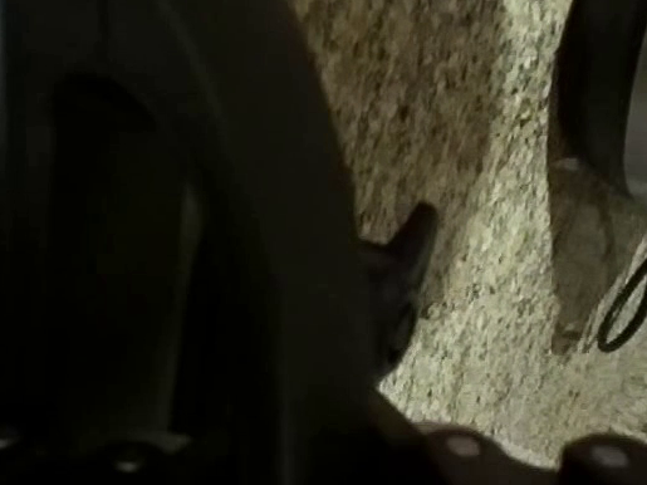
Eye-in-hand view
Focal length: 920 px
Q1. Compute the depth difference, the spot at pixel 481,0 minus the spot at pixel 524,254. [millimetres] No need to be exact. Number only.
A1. -160

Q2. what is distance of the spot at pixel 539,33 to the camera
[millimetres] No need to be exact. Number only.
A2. 480

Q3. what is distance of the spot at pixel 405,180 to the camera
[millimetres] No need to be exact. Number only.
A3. 409

